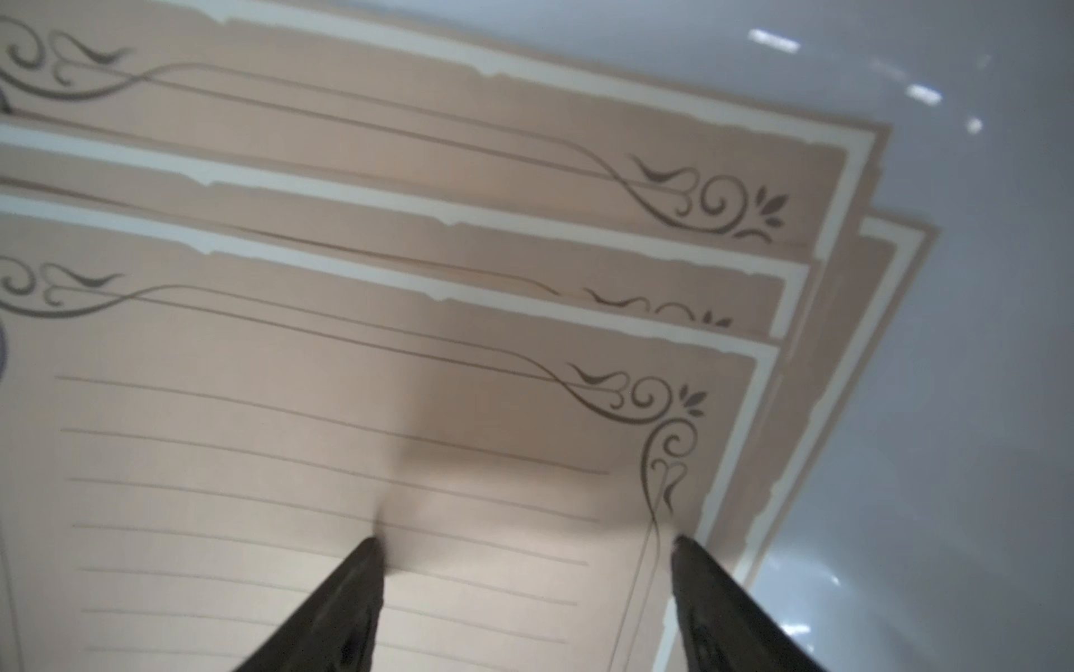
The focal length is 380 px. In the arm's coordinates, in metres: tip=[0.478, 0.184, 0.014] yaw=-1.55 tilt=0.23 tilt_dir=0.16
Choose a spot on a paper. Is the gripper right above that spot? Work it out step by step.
Paper: at (236, 407)
Going straight down, the gripper lands at: (527, 554)
Gap right in the image ≈ -0.066 m
Gap up in the image ≈ 0.036 m
Image right, in the arm's axes = (cos(yaw), sin(yaw)) = (cos(-1.55), sin(-1.55)) = (0.021, -1.000)
Image up, in the arm's axes = (-sin(yaw), cos(yaw)) = (1.000, 0.021)
Move = gap right * image right + gap up * image up = -0.066 * (0.021, -1.000) + 0.036 * (1.000, 0.021) = (0.035, 0.067) m
Goal = tip + move = (0.478, 0.184) + (0.035, 0.067) = (0.513, 0.251) m
Distance to move = sqrt(0.035^2 + 0.067^2) = 0.076 m
Lined up (within 0.02 m)? 0.076 >= 0.02, so no
